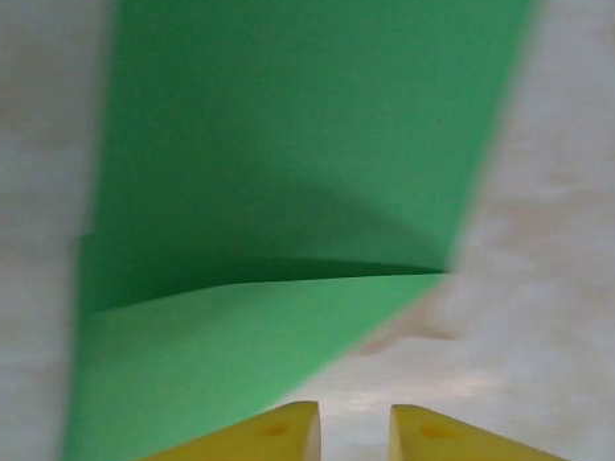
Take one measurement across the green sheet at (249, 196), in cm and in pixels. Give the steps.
Actual size ≈ 9.5 cm
Edge pixels: (99, 176), (458, 225)
Size in the image = sqrt((458 - 99)^2 + (225 - 176)^2) = 362 px
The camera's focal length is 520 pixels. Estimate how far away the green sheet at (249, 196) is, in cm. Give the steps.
Distance from the camera = focal length * actual size / size in the image = 520 * 9.5 / 362 = 13.6 cm
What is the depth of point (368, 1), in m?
0.130
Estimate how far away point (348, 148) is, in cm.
13.7
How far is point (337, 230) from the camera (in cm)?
14.1
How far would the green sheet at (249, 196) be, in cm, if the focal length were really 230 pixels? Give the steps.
Distance from the camera = focal length * actual size / size in the image = 230 * 9.5 / 362 = 6.0 cm
